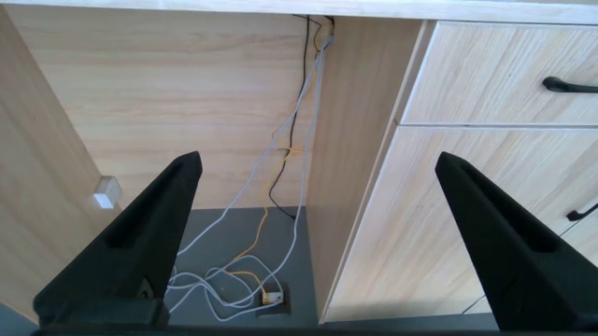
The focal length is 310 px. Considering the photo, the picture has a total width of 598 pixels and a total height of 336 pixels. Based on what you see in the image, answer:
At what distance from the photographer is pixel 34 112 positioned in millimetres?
789

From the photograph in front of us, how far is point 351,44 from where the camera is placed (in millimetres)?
569

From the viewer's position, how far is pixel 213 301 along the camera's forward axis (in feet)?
3.435

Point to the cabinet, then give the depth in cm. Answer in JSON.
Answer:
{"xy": [514, 166], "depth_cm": 45.2}

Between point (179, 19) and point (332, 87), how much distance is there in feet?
1.322

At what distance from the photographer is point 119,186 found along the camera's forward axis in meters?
1.114

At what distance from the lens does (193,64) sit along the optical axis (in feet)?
2.727

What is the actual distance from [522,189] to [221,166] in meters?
0.869

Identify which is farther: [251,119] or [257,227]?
[257,227]

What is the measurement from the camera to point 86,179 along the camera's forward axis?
99.0 cm

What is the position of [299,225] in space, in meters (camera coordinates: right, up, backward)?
(0.002, -0.186, -1.220)

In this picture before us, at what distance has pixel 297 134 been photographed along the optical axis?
3.302ft

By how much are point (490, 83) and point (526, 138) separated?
4.68 inches

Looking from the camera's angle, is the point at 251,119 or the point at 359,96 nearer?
the point at 359,96

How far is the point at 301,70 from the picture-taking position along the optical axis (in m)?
0.853

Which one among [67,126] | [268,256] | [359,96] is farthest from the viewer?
[268,256]

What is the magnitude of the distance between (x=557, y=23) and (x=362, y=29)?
0.887ft

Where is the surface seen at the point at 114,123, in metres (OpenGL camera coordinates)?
(-0.557, 0.163, -0.949)
